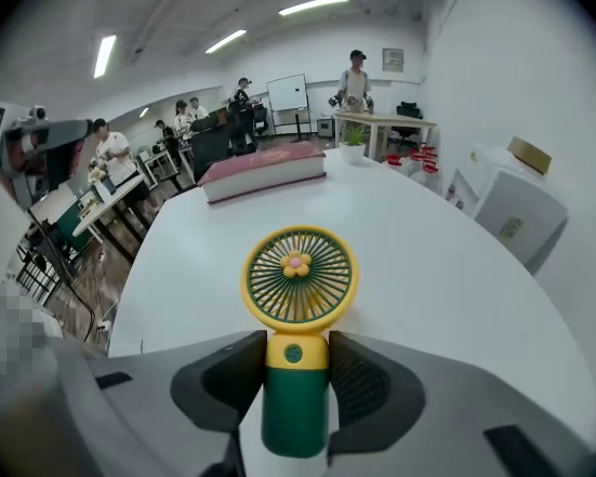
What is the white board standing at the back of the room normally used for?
Writing and drawing with markers
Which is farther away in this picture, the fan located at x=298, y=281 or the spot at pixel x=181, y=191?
spot at pixel x=181, y=191
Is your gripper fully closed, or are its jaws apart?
Jaws apart, around an object
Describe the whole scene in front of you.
A small yellow and green handheld fan is between the gripper's jaws above a white table, with a thick red-covered book and a small potted plant farther back. Beyond the table is a white-walled room with ceiling lights, where several people stand near desks and equipment. A whiteboard stands at the far end of the room.
